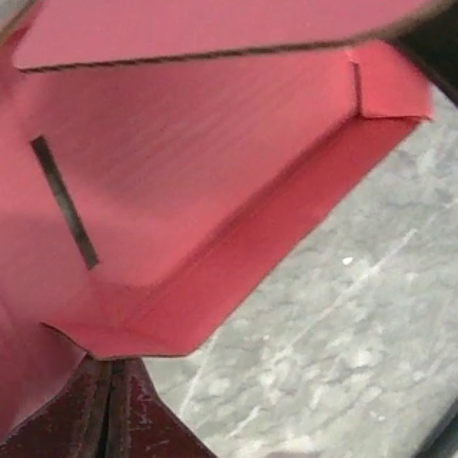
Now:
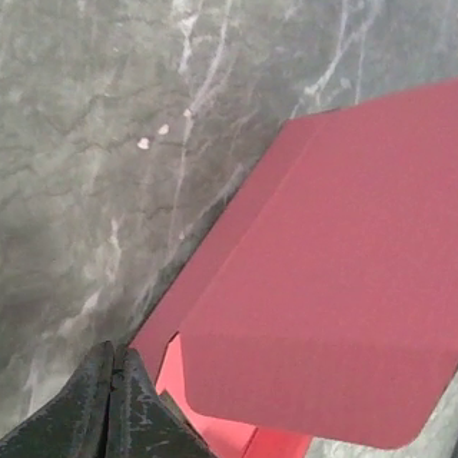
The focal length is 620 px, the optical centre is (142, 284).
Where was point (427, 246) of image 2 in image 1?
out of view
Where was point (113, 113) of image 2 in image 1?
out of view
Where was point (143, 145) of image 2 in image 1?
out of view
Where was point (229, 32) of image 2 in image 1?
out of view
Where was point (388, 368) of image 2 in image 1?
out of view
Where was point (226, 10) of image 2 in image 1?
out of view
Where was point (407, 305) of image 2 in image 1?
out of view
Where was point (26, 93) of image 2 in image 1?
out of view
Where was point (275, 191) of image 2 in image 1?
out of view
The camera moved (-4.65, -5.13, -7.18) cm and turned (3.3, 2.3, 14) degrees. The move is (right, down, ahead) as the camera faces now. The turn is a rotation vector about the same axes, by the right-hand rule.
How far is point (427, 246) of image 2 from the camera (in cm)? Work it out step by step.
Match in image 1: out of view, so can't triangulate
Depth ~ 15.0 cm
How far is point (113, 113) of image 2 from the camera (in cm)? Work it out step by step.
Match in image 1: out of view, so can't triangulate
Depth ~ 19.6 cm
